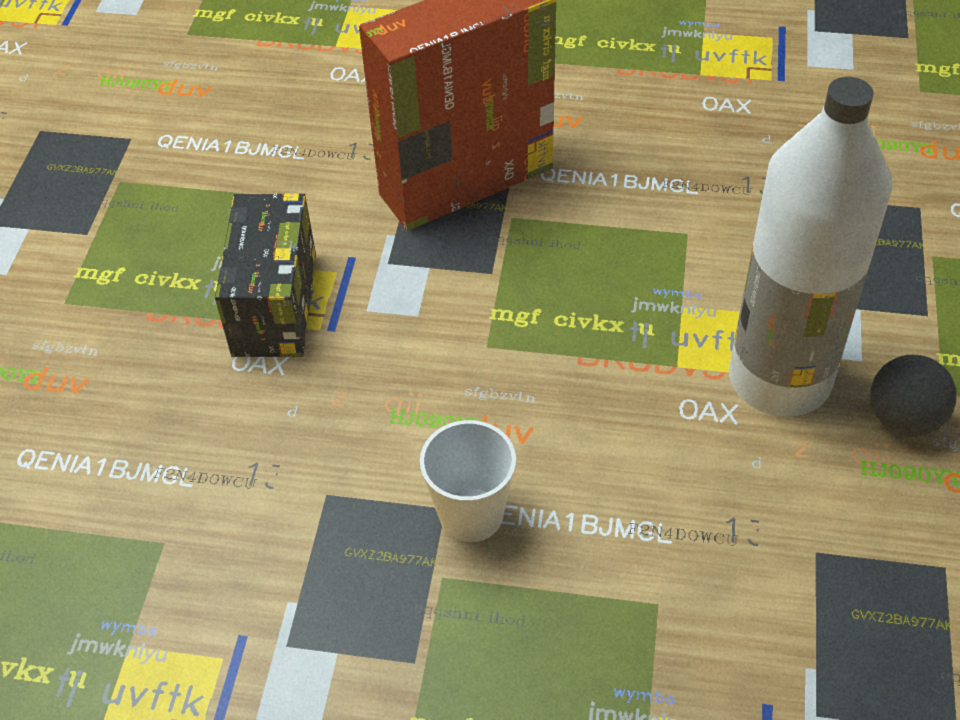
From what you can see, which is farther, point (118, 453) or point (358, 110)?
point (358, 110)

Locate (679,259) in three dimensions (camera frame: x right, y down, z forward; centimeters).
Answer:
(18.3, -9.2, 121.8)

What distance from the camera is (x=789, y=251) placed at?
962mm

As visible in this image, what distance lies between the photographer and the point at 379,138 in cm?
120.4

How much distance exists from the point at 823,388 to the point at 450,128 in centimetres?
39.6

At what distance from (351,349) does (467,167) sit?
0.21 metres

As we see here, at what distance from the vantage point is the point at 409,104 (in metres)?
1.14

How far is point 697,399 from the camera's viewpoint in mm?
1119

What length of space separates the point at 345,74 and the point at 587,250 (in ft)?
1.16

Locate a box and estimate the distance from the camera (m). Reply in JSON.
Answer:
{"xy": [266, 275], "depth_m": 1.112}

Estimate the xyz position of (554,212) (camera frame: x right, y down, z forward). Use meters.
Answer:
(0.071, -0.140, 1.260)

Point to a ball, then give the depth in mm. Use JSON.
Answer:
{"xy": [913, 395], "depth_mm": 1043}

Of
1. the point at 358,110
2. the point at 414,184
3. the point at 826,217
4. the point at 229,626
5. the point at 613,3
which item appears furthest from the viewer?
the point at 613,3

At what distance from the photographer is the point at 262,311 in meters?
1.11

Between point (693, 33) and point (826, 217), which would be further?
point (693, 33)

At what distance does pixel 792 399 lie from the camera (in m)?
1.09

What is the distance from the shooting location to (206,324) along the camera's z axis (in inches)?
46.67

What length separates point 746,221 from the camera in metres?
1.25

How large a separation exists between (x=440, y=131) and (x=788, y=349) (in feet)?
1.20
